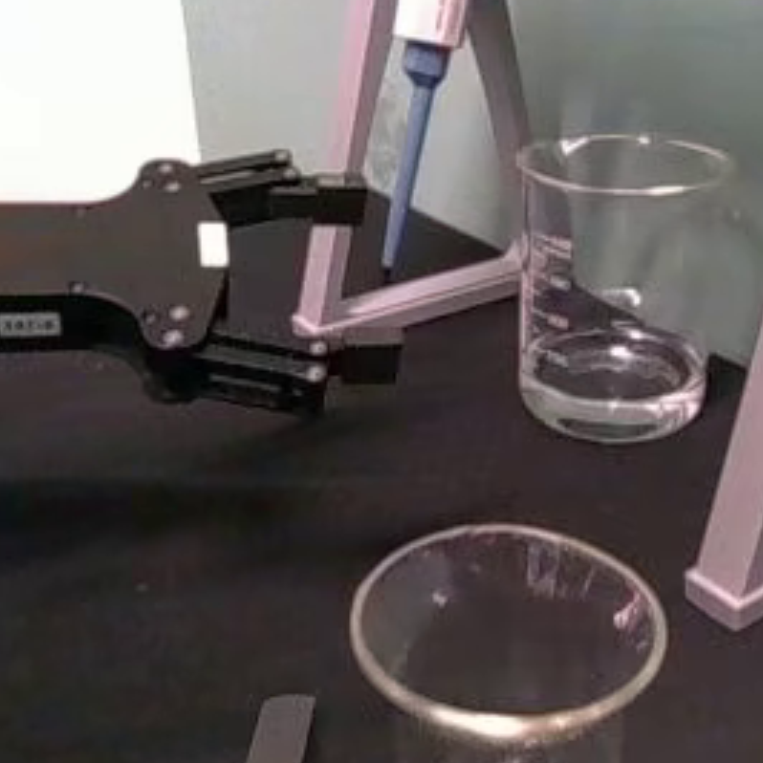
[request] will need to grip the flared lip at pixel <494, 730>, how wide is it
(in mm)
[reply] Just about 46 millimeters.
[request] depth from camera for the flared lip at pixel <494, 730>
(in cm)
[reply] I'd estimate 14.4 centimeters.
